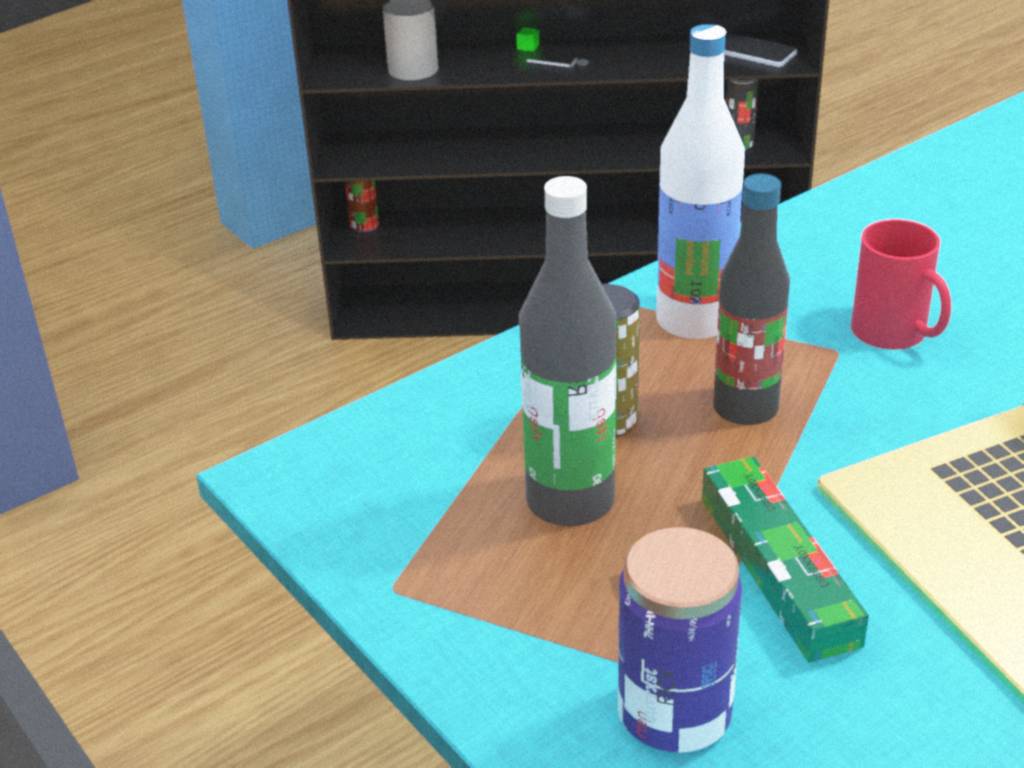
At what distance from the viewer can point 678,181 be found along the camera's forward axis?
1.38m

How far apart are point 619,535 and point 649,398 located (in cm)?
18.9

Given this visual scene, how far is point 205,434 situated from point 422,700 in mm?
1568

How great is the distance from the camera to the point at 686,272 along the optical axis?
1427 millimetres

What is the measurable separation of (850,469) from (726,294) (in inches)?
7.20

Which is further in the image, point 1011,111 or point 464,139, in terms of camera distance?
point 464,139

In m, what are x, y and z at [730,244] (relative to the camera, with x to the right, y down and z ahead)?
(0.205, -0.131, 1.419)

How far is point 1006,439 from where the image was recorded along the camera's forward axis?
4.310 feet

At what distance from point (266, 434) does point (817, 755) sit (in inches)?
65.92

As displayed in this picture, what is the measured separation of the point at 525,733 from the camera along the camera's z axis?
108.7cm

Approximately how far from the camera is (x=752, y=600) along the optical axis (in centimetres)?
118.5

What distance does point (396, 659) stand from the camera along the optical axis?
1148mm

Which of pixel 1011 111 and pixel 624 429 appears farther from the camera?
pixel 1011 111

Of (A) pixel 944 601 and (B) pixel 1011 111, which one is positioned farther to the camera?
(B) pixel 1011 111

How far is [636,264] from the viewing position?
2.93 meters

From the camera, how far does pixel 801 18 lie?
8.613ft

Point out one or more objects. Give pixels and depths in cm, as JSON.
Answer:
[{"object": "bottle", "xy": [698, 196], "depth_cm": 137.6}]

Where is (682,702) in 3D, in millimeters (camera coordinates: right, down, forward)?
(116, 217, 1029)
